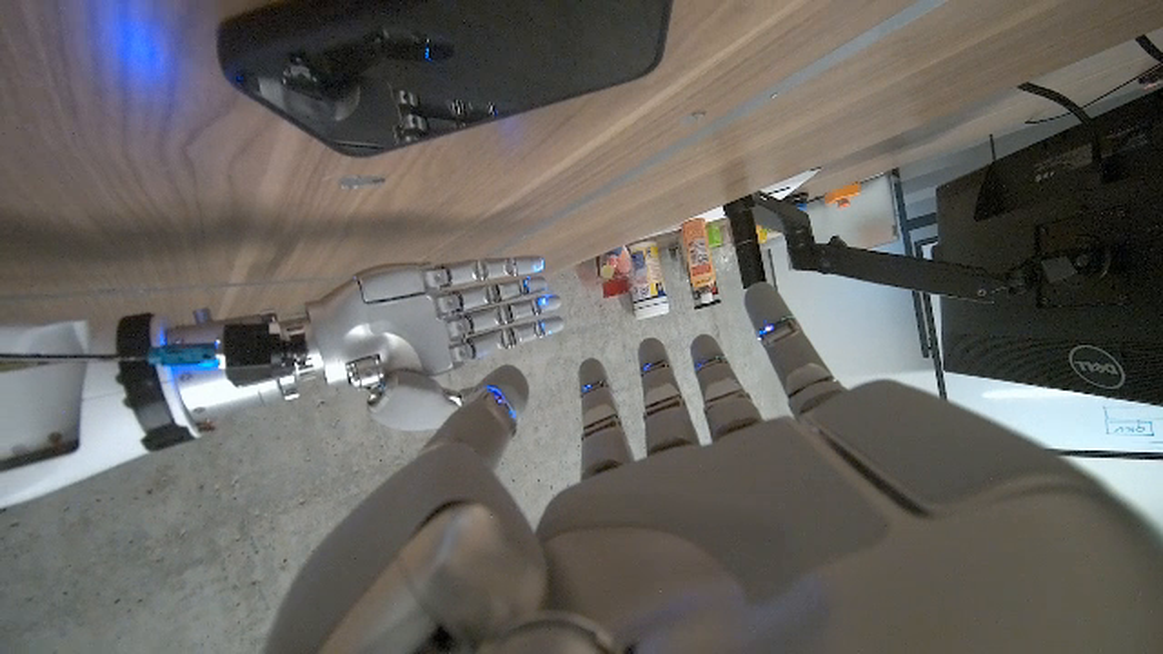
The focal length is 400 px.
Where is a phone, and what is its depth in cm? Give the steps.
Pixel: (446, 66)
Edges: (228, 79), (636, 79)
Span in pixels = 636 - 228 = 408 px
Physical span ≈ 17.4 cm
Depth = focal length × physical span / span in pixels = 400 × 17.4 / 408 = 17.1 cm
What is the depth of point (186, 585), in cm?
59.6
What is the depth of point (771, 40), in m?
0.220
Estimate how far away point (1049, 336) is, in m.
0.628
